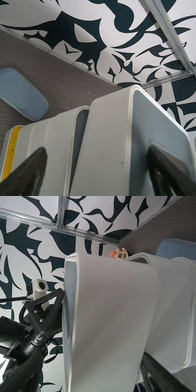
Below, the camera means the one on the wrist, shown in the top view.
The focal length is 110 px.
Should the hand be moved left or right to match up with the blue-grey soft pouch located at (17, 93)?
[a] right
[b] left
b
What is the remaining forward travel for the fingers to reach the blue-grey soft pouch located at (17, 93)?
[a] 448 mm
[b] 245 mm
b
